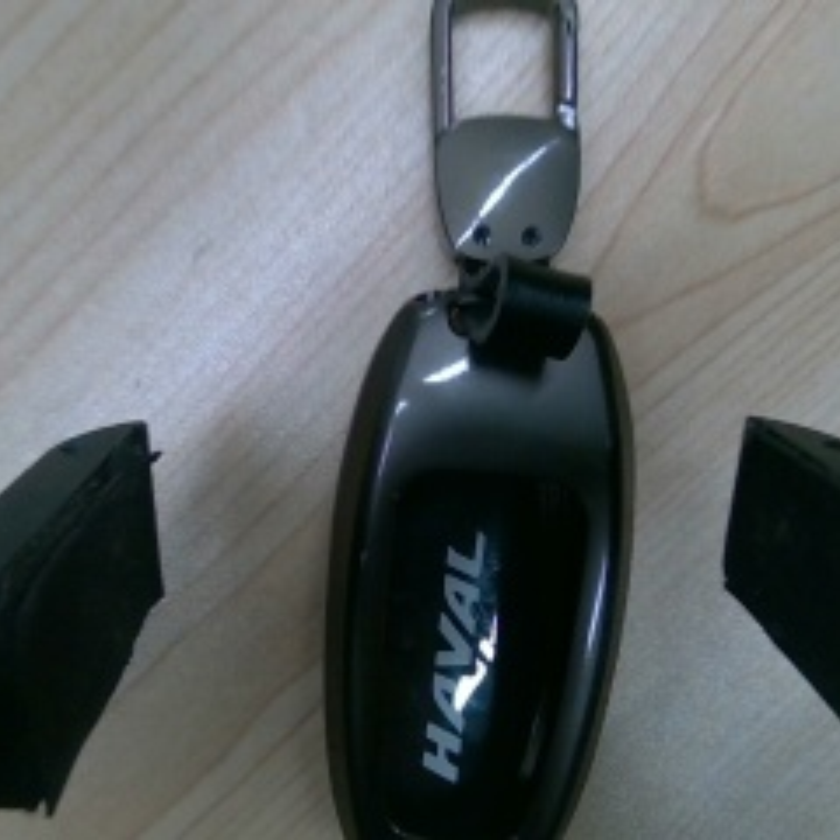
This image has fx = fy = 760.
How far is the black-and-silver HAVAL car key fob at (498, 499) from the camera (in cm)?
10.3
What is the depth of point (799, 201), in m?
0.115
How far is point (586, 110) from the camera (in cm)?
11.5
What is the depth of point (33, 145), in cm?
11.8
